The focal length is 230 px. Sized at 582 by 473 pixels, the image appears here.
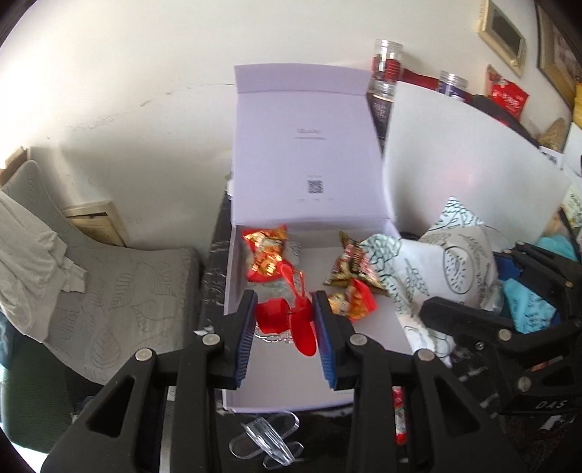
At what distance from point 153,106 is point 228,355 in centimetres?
55.9

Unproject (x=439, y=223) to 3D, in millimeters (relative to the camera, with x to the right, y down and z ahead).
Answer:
(106, -9, 137)

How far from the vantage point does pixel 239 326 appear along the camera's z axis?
8.7 centimetres

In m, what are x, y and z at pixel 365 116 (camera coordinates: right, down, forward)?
(0.125, -0.200, 0.328)

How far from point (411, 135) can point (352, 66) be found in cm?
25.2

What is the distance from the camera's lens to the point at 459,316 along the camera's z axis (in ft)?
0.268

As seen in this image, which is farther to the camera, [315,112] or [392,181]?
[315,112]

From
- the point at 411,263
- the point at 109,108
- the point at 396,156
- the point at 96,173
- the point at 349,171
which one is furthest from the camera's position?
the point at 96,173

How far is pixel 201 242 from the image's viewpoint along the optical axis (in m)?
0.722

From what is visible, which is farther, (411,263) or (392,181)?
(392,181)

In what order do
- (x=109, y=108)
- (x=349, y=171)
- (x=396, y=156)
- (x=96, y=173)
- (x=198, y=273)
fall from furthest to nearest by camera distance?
(x=198, y=273) → (x=96, y=173) → (x=109, y=108) → (x=349, y=171) → (x=396, y=156)

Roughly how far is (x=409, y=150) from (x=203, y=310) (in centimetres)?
35.0

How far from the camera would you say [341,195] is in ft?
1.007

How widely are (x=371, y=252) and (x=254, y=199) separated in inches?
8.41

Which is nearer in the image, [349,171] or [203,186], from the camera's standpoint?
[349,171]

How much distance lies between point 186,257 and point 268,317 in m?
0.667

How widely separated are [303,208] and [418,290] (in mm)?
216

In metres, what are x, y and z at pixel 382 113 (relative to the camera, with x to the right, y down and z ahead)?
(0.162, -0.214, 0.334)

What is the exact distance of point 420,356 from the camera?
0.212ft

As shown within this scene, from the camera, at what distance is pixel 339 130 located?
32.0 cm

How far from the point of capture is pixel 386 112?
329 millimetres

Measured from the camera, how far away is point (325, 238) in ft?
1.076

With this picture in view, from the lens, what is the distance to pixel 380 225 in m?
0.319
